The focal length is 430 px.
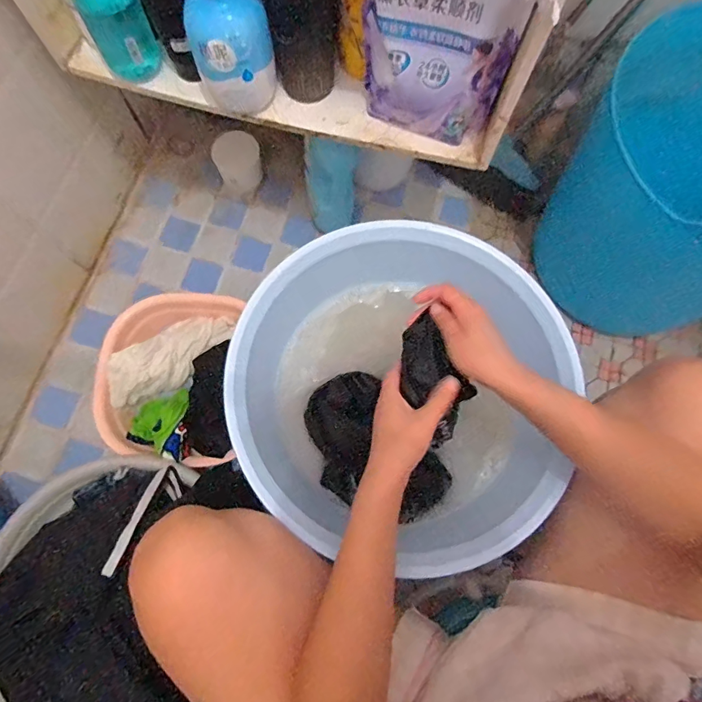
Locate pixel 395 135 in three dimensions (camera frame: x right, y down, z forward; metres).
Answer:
(0.055, -0.270, 0.537)

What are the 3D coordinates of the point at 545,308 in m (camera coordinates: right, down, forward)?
(0.233, -0.050, 0.513)

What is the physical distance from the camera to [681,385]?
0.40m

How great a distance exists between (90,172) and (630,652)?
3.214 feet

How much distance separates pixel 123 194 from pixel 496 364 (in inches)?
31.23

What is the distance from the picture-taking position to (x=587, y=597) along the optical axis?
0.42 m

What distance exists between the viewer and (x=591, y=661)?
35.7 cm

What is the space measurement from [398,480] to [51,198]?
69.9 centimetres

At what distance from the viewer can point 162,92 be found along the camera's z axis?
55.8 centimetres

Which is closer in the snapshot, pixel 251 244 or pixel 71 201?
pixel 71 201

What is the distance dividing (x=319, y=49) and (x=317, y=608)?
0.60 meters

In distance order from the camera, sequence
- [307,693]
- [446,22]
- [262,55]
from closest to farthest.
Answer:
[307,693] < [446,22] < [262,55]

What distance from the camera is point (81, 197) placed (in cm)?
74.7

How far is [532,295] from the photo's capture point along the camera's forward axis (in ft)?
1.70

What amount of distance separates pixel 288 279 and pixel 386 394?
0.605ft

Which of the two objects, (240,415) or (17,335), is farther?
(17,335)

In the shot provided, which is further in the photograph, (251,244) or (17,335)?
(251,244)

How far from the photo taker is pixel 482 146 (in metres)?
0.52

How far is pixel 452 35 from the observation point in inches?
16.56

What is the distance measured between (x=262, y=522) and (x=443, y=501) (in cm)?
23.3

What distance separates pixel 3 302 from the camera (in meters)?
0.68

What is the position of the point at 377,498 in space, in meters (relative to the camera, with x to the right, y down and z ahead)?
(0.024, 0.133, 0.389)

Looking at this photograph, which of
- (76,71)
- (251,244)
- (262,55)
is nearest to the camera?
(262,55)
